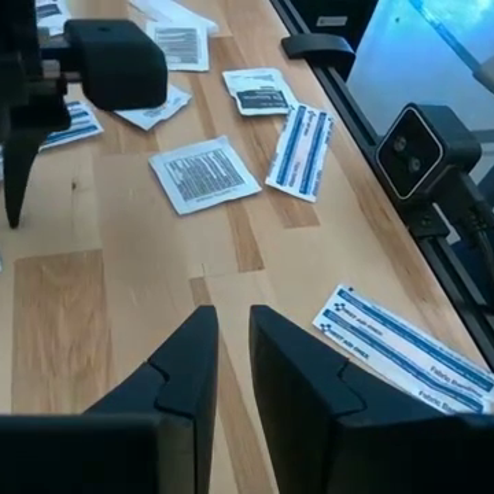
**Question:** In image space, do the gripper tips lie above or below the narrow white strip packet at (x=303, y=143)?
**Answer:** Below.

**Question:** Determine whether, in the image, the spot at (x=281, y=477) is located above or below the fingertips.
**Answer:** Below.

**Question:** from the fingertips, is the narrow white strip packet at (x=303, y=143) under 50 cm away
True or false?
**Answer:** True.

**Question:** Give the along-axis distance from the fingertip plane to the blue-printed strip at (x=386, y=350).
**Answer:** Approximately 3.8 in.

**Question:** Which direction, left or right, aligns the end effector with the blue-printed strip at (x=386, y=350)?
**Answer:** Right.

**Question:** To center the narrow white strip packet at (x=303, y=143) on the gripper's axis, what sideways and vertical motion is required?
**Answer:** Right: 2.5 in / up: 0.8 in.

